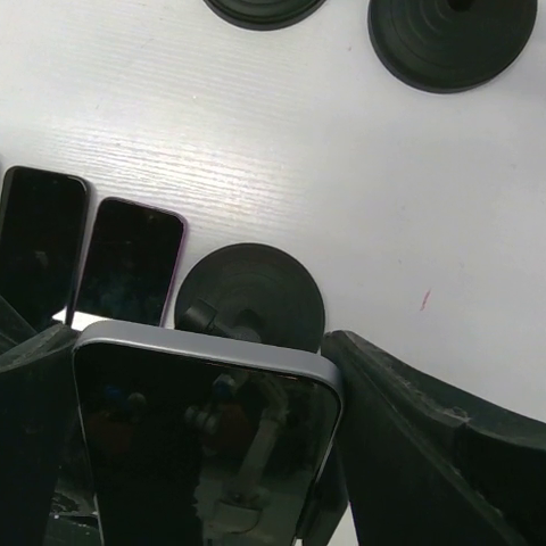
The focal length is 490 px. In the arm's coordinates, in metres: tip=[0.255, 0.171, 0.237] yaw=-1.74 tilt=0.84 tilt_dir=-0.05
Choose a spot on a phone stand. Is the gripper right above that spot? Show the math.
Phone stand: pixel (448, 42)
Where the gripper would land: (200, 331)
Gap right in the picture: about 0.143 m
Gap up in the picture: about 0.172 m
Picture right, in the arm's axes = (cos(yaw), sin(yaw)) = (cos(-1.74), sin(-1.74)) = (-0.168, -0.986)
Picture up, in the arm's axes = (-sin(yaw), cos(yaw)) = (0.986, -0.168)
Move = gap right * picture right + gap up * picture up = 0.143 * (-0.168, -0.986) + 0.172 * (0.986, -0.168) = (0.146, -0.170) m
Target = tip + move = (0.255, 0.171) + (0.146, -0.170) = (0.401, 0.001) m
Distance to move = sqrt(0.146^2 + (-0.170)^2) = 0.224 m
Lined up (within 0.02 m)? 0.224 >= 0.02, so no
